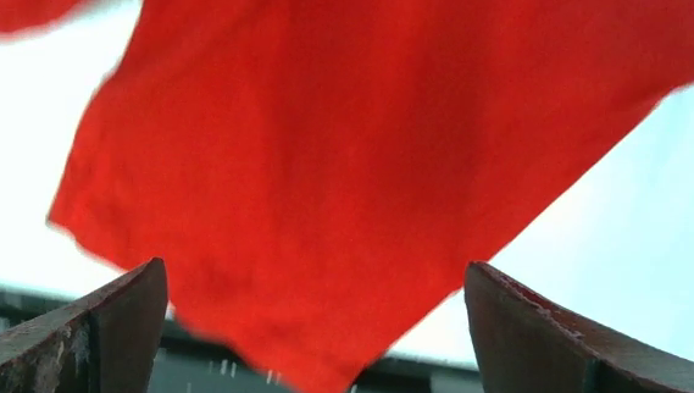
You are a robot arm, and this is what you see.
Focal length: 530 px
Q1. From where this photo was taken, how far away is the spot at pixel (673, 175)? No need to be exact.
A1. Depth: 20 cm.

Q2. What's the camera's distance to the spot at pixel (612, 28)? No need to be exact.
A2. That's 18 cm.

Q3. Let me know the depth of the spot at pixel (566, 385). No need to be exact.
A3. Estimated at 9 cm.

